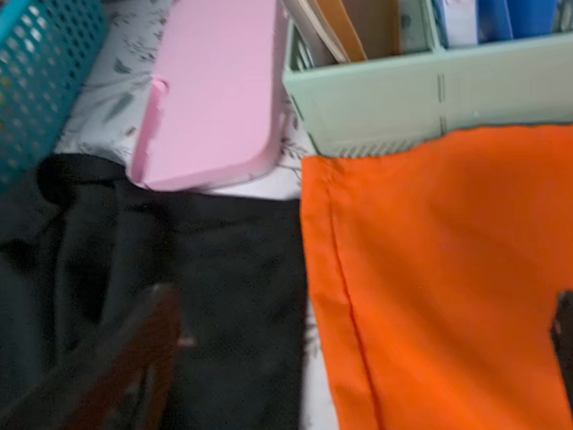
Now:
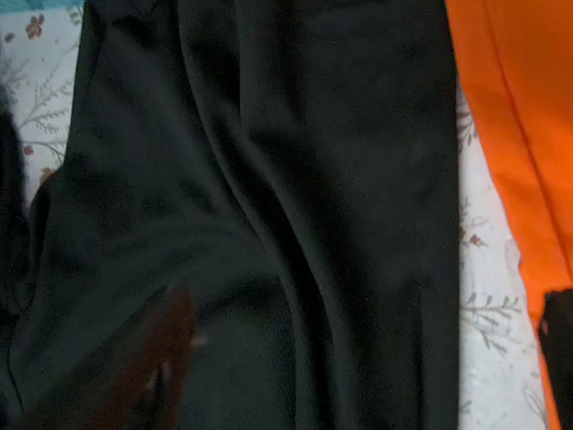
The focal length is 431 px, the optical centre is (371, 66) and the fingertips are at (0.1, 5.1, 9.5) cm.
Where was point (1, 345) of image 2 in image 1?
out of view
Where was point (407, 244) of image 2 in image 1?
out of view
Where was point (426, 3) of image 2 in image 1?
[286, 222]
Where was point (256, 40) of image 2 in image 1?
[131, 257]
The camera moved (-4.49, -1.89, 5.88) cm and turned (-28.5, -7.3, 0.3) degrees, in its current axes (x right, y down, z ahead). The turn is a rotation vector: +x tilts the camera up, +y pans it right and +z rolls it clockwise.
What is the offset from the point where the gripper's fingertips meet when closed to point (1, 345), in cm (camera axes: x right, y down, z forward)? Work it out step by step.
In image 1: out of view, so can't triangulate
Estimated depth ≈ 23.5 cm
Right of the camera ≈ -20.2 cm
Down from the camera ≈ 14.2 cm
Offset = (right, down, depth) − fingertips = (-20.2, 14.2, 23.5) − (0.1, 5.1, 9.5) = (-20.3, 9.1, 14.0) cm
Between the fingers? no
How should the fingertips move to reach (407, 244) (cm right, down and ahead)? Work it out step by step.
In image 1: out of view, so can't triangulate
Estimated depth ≈ 20.6 cm
Right of the camera ≈ 1.7 cm
Down from the camera ≈ 7.9 cm
Offset = (right, down, depth) − fingertips = (1.7, 7.9, 20.6) − (0.1, 5.1, 9.5) = (1.6, 2.8, 11.1) cm
Between the fingers? no
